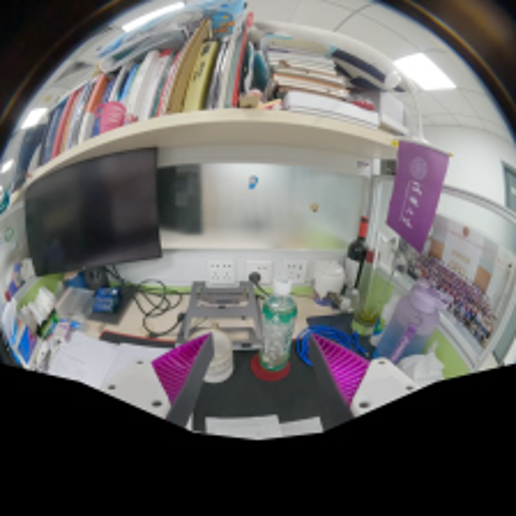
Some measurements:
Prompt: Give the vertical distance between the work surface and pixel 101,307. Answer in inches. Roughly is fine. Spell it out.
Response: one inch

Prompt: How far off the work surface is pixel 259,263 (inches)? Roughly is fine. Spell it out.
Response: five inches

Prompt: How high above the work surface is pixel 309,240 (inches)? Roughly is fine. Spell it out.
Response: seven inches

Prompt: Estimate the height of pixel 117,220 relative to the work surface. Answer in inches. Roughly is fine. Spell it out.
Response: eleven inches

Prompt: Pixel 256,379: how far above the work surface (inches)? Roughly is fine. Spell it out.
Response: zero inches

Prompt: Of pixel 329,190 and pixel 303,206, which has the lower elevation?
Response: pixel 303,206

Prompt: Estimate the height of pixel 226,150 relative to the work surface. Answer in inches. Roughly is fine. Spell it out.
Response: seventeen inches

